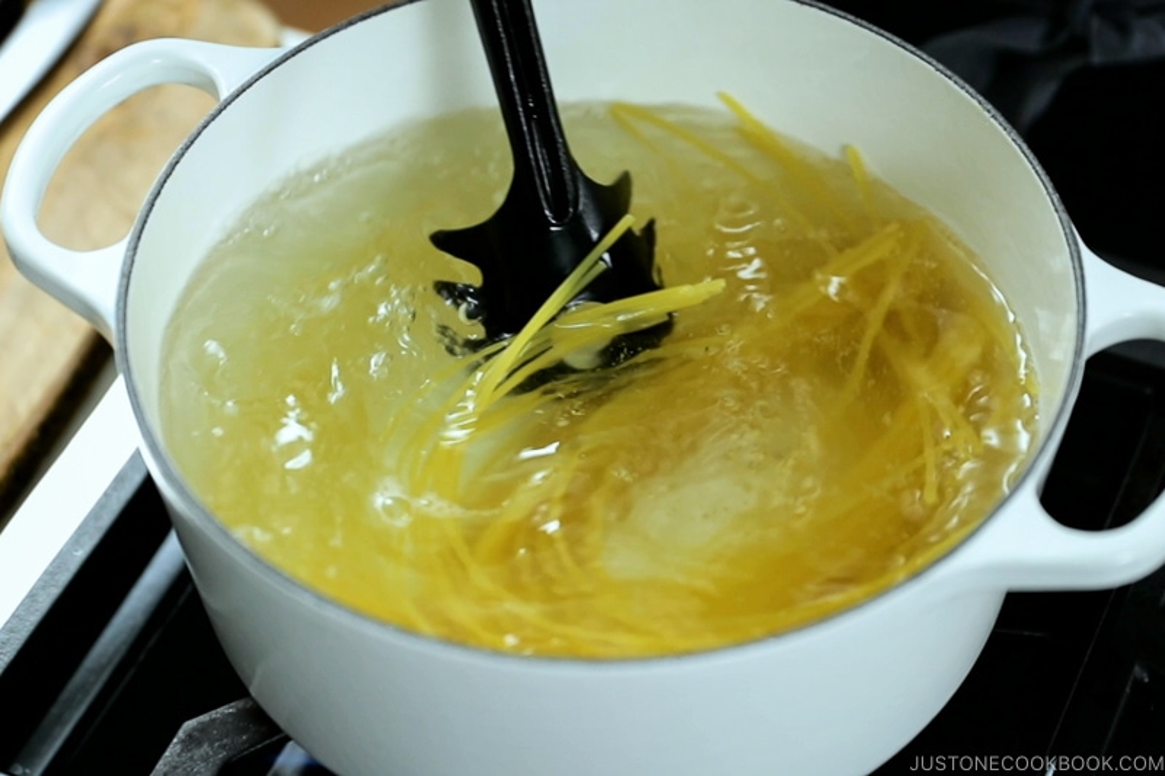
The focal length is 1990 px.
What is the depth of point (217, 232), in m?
0.584
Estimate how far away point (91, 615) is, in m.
0.532
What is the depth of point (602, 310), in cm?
56.5
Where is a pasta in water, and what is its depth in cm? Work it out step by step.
Pixel: (621, 462)
Edge pixels: (169, 396), (1036, 396)
Apparent span = 1036 - 169 = 867 px
Physical span: about 23.5 cm
Depth = focal length * physical span / apparent span = 1990 * 23.5 / 867 = 53.9 cm
